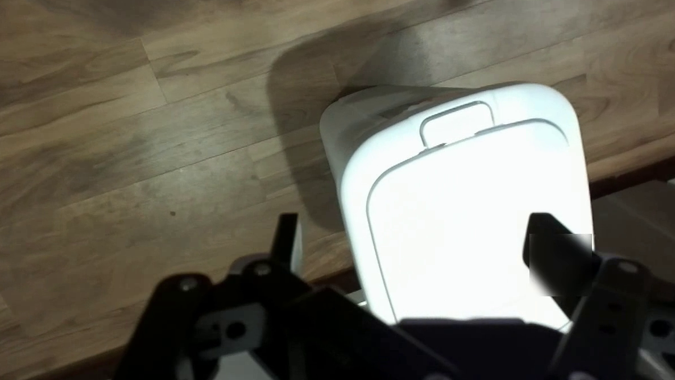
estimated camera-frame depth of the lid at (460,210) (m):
0.505
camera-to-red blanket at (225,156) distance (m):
not in frame
